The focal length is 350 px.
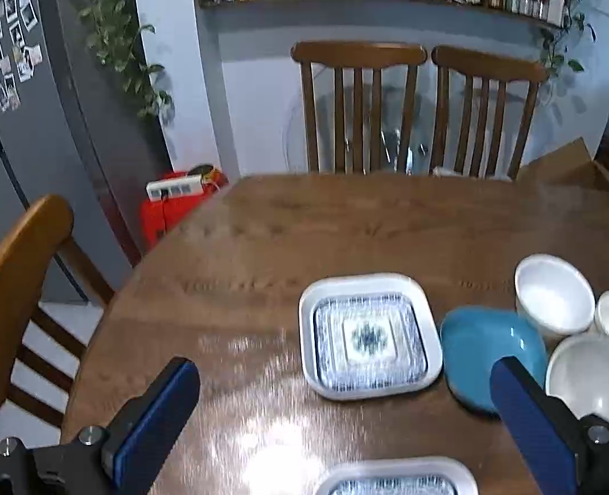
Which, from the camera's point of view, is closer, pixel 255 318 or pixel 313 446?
pixel 313 446

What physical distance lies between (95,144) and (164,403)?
1.149m

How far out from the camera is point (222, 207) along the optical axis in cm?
58.9

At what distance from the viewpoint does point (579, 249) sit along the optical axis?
44.8cm

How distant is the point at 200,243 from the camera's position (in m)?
0.525

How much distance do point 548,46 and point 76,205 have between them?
1.816 metres

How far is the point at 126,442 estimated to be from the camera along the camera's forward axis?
67mm

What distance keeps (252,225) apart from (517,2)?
3.761 ft

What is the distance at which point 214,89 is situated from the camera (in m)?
1.240

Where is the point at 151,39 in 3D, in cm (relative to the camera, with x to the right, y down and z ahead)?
(-58.4, -75.3, 102.6)

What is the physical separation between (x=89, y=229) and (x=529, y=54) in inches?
71.03

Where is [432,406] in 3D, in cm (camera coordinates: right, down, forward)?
(12.8, 16.4, 31.4)

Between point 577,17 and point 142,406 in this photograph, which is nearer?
point 142,406

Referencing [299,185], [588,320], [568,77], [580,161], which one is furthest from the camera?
[580,161]

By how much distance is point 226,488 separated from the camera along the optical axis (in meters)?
0.271

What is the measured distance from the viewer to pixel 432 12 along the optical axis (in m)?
1.009

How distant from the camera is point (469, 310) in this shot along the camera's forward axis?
1.202 ft

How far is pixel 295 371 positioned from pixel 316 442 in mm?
83

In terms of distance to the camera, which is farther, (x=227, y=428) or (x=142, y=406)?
(x=227, y=428)

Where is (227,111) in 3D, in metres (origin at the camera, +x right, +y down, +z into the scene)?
(-0.341, -0.577, 1.396)

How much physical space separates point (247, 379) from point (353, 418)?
12.1cm

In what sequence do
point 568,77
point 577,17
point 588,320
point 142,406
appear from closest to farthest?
point 142,406 < point 588,320 < point 577,17 < point 568,77

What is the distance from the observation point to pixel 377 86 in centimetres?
108.5
